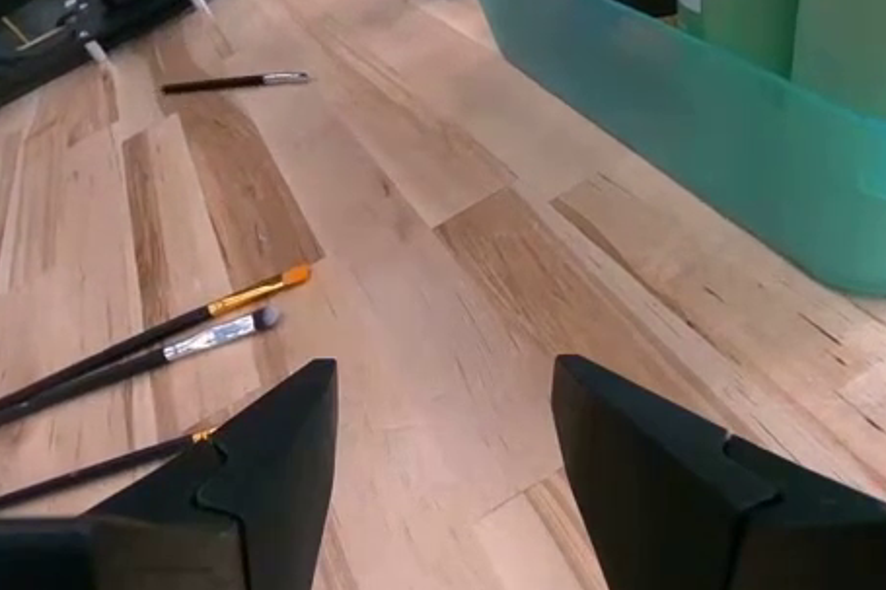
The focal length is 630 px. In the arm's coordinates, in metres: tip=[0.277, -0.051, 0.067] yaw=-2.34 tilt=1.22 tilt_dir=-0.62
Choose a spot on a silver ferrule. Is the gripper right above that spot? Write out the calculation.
Silver ferrule: at (234, 330)
Where the gripper would land: (553, 562)
Error right in the image: about -0.111 m
Error up in the image: about 0.109 m
Image right, in the arm's axes = (cos(yaw), sin(yaw)) = (cos(-2.34), sin(-2.34)) = (-0.696, -0.718)
Image up, in the arm's axes = (-sin(yaw), cos(yaw)) = (0.718, -0.696)
Move = error right * image right + error up * image up = -0.111 * (-0.696, -0.718) + 0.109 * (0.718, -0.696) = (0.156, 0.004) m
New position = tip + move = (0.277, -0.051) + (0.156, 0.004) = (0.433, -0.047) m
Distance to move = sqrt(0.156^2 + 0.004^2) = 0.156 m
Lined up (within 0.02 m)? 0.156 >= 0.02, so no
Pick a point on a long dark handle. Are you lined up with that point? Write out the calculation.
Long dark handle: at (182, 322)
Where the gripper would land: (553, 562)
Error right in the image: about -0.139 m
Error up in the image: about 0.121 m
Image right, in the arm's axes = (cos(yaw), sin(yaw)) = (cos(-2.34), sin(-2.34)) = (-0.696, -0.718)
Image up, in the arm's axes = (-sin(yaw), cos(yaw)) = (0.718, -0.696)
Move = error right * image right + error up * image up = -0.139 * (-0.696, -0.718) + 0.121 * (0.718, -0.696) = (0.184, 0.016) m
New position = tip + move = (0.277, -0.051) + (0.184, 0.016) = (0.461, -0.035) m
Distance to move = sqrt(0.184^2 + 0.016^2) = 0.185 m
Lined up (within 0.02 m)? 0.185 >= 0.02, so no
